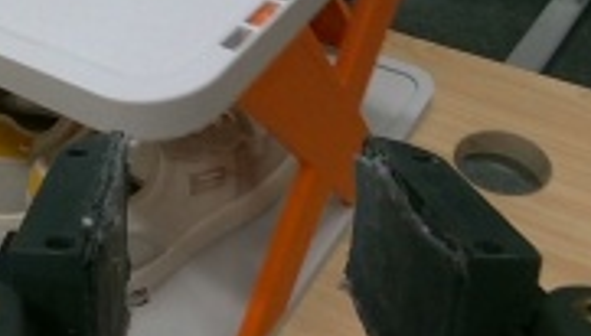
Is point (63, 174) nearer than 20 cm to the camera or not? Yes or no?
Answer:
Yes.
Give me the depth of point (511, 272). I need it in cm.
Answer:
7.7 cm.
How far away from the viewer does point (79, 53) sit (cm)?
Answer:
18.1 cm.
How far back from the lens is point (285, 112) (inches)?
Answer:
9.2 in.
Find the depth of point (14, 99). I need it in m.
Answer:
0.316 m.
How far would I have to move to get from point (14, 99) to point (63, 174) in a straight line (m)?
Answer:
0.248 m.
